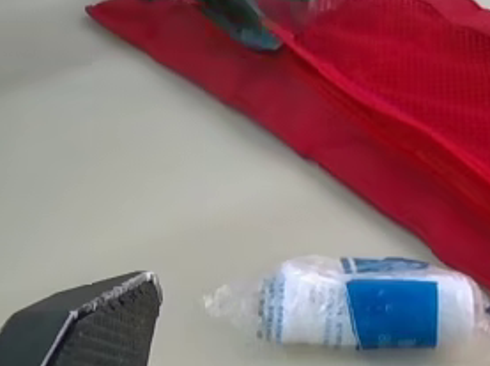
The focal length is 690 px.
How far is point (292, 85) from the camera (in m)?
0.398
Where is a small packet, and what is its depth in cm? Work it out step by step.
Position in the image: (324, 301)
Edge pixels: (350, 347), (352, 258)
Size in pixels = sqrt((352 - 350)^2 + (347 - 258)^2) = 89 px
True size ≈ 3.8 cm
Depth = focal length * true size / size in pixels = 690 * 3.8 / 89 = 29.5 cm
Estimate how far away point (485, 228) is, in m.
0.333
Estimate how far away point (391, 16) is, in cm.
43.7
